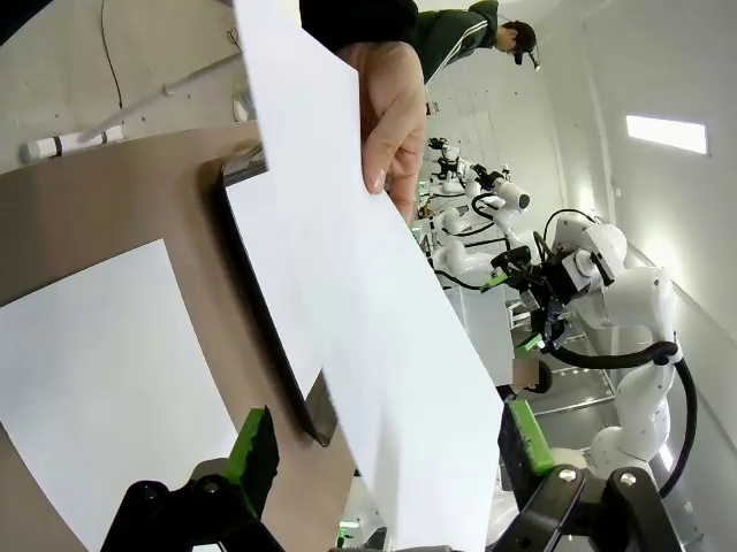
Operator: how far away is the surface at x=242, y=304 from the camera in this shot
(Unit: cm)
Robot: 45.1
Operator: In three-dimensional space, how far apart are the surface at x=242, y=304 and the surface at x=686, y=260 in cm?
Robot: 315.1
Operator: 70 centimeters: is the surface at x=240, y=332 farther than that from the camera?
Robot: No.
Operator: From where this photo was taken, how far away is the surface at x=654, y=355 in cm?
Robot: 54.4
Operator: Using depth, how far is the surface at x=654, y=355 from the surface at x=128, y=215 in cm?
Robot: 71.9
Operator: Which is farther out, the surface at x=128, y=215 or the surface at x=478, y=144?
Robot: surface at x=478, y=144
